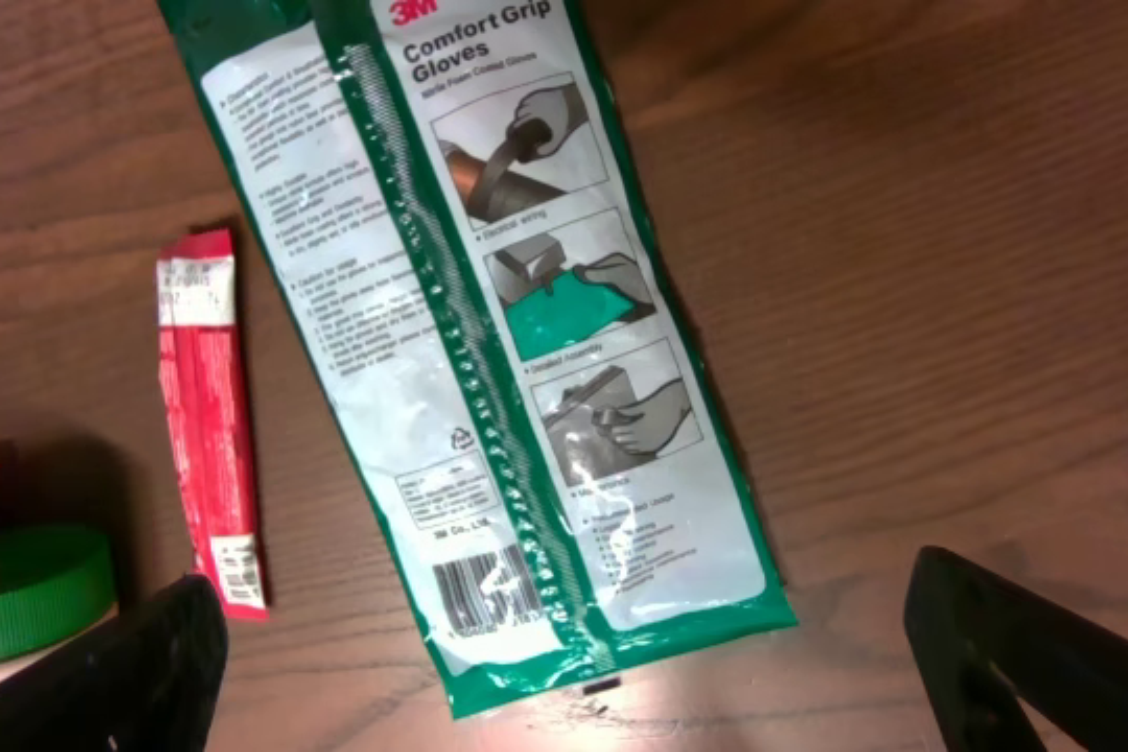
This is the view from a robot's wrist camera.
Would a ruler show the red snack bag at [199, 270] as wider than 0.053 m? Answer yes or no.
No.
